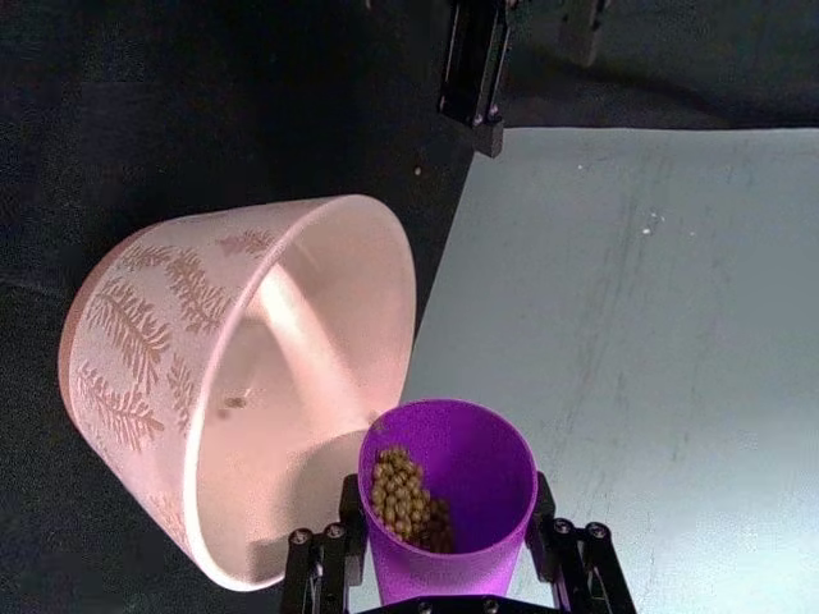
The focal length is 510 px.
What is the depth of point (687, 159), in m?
0.73
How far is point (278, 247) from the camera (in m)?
0.13
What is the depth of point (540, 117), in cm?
71.4
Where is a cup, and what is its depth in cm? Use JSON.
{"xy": [477, 476], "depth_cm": 16.6}
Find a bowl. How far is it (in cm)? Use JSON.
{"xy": [128, 333], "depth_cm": 13.8}
